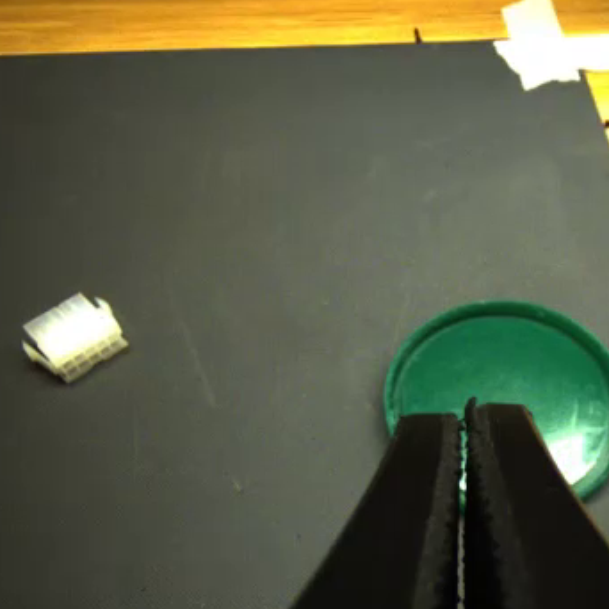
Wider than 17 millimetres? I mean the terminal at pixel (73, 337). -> yes
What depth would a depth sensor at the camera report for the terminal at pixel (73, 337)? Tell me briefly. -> Somewhere near 334 millimetres.
